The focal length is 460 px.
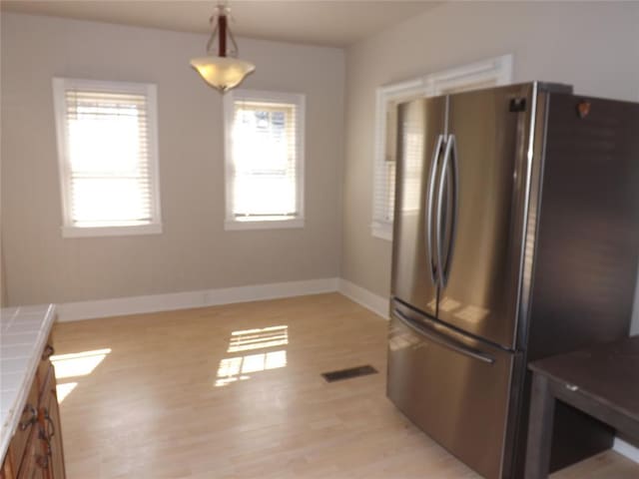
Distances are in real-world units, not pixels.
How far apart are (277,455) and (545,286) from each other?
61.0 inches

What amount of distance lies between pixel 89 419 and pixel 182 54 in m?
3.33

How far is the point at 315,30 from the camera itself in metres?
4.35

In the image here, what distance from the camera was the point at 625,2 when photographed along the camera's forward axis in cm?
238

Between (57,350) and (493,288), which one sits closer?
(493,288)

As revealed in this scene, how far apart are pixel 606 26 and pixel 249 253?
12.0 feet

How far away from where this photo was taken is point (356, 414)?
9.15 feet

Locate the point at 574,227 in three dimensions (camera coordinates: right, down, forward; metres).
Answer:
(1.09, -0.05, 1.99)

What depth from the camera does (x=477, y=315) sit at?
2107mm

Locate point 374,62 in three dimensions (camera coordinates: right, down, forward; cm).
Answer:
(55, -174, 457)

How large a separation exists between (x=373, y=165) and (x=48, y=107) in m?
3.01

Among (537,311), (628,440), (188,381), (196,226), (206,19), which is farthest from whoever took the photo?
(196,226)

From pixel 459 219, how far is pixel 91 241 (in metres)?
3.58

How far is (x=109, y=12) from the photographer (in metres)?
3.87

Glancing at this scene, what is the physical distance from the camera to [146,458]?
2357mm

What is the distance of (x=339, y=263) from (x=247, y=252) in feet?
3.68

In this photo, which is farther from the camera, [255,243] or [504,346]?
[255,243]

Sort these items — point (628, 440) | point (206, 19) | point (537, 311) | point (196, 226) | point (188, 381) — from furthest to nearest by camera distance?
point (196, 226)
point (206, 19)
point (188, 381)
point (628, 440)
point (537, 311)

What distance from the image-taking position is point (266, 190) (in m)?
4.97

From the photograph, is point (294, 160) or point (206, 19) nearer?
point (206, 19)

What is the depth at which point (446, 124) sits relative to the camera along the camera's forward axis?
7.27 ft

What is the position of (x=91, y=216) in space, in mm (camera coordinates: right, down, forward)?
(-2139, -220, 4355)

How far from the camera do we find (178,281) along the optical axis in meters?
4.76
